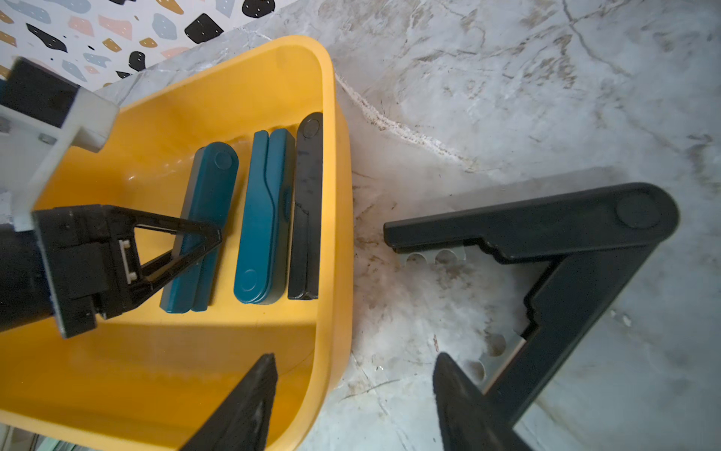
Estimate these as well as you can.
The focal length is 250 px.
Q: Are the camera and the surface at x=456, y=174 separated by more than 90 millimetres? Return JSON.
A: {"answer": true}
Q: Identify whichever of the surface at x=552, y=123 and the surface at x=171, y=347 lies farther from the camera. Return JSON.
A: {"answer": "surface at x=171, y=347"}
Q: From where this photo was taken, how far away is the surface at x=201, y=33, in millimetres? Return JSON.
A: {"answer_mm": 384}
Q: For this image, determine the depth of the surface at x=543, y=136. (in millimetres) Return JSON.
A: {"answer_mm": 172}
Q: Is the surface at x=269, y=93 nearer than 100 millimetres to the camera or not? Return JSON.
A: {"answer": false}
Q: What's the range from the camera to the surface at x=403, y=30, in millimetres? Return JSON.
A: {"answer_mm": 242}
